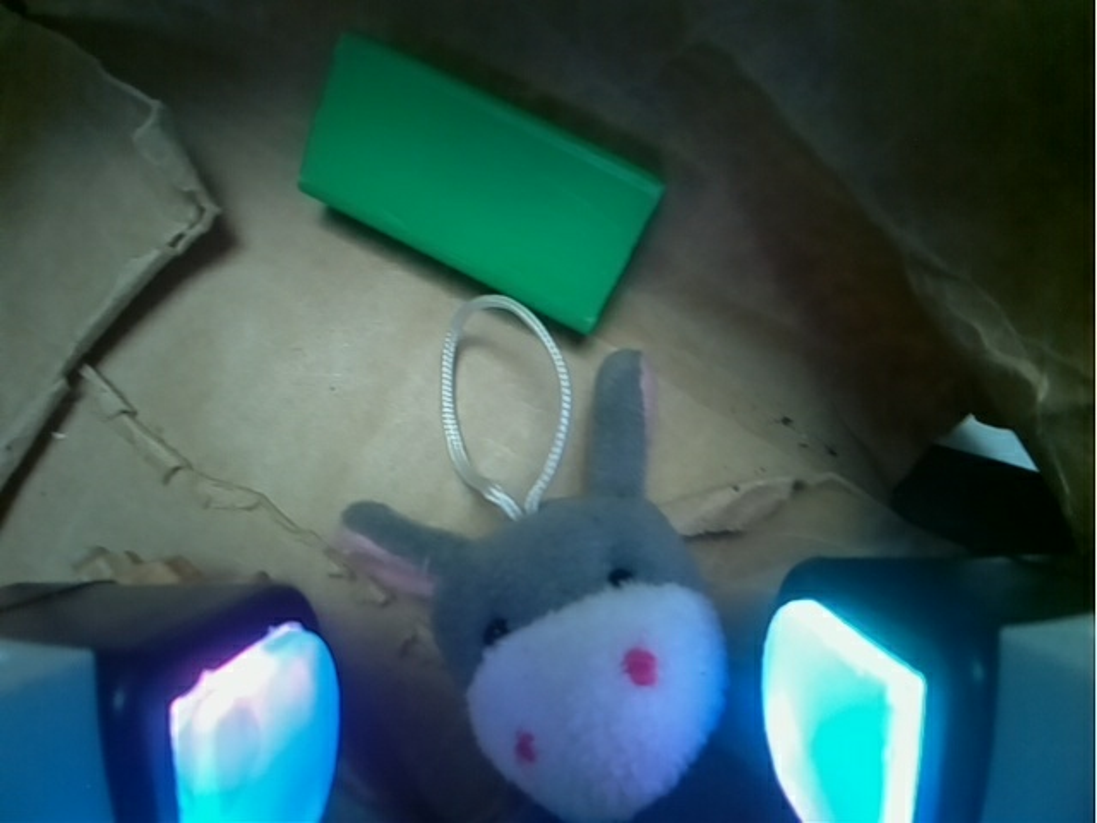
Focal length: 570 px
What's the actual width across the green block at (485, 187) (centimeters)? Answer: 3
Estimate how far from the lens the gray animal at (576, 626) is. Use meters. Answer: 0.07
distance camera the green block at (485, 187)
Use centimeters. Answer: 10
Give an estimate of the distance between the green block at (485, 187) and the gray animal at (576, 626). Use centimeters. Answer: 7
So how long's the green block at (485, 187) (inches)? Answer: 2
